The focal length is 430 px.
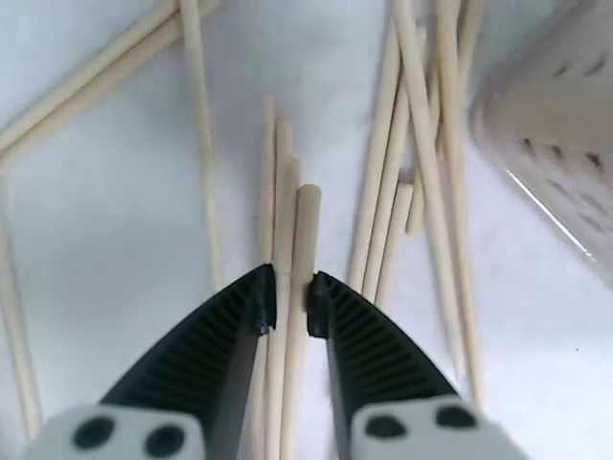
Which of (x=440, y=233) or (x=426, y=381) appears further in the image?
(x=440, y=233)

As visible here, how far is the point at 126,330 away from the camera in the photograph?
7.25 inches

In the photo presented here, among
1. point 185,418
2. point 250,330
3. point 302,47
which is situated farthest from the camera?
point 302,47

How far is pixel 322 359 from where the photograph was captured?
0.185 meters

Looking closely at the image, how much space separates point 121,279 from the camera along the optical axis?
0.177m

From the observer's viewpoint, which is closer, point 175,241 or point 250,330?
point 250,330

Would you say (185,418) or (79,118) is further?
(79,118)

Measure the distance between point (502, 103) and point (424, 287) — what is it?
2.91 inches

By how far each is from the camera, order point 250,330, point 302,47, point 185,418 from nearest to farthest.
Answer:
point 185,418, point 250,330, point 302,47

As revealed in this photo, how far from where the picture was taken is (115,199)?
0.168 metres

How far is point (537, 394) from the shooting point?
18.7 centimetres

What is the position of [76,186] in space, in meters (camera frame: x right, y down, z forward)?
(-0.086, -0.014, 0.167)

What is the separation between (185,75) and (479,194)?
116mm

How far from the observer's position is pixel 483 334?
0.590 feet

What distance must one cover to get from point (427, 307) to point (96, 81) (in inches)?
5.99

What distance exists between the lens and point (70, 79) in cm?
15.6

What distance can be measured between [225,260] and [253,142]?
1.90 inches

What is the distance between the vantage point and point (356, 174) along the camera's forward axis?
163 millimetres

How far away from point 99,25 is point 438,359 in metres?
0.183

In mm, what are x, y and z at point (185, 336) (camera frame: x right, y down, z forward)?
(-27, 26, 101)

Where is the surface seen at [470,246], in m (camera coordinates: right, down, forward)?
(0.066, 0.009, 0.170)

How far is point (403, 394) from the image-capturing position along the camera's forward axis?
3.33 inches
